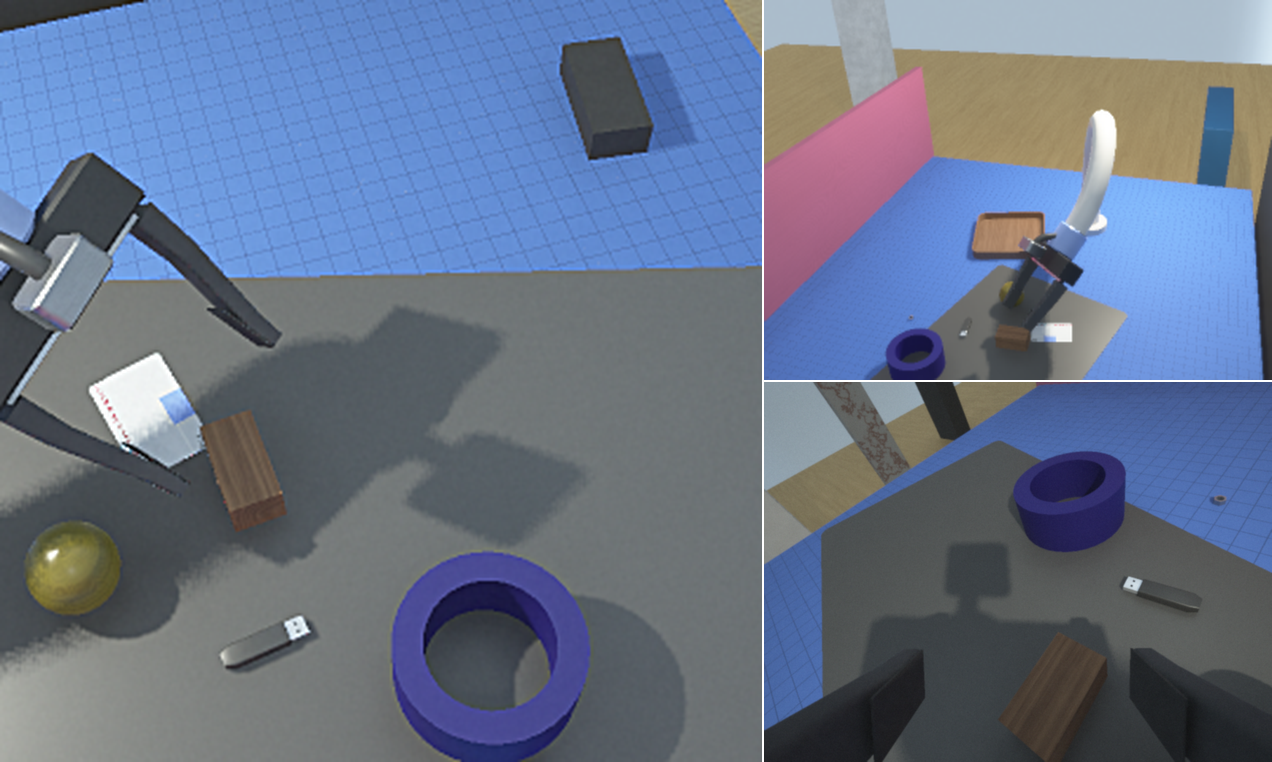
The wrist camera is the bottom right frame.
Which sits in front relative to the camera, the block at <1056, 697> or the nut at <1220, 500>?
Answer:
The block
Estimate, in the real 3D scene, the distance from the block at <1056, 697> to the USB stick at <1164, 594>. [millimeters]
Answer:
~116 mm
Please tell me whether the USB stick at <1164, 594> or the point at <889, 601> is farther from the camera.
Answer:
The point at <889, 601>
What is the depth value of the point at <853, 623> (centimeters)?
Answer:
~28.6 cm
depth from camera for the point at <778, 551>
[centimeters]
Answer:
~107.2 cm
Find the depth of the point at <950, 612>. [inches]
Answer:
~10.2 in
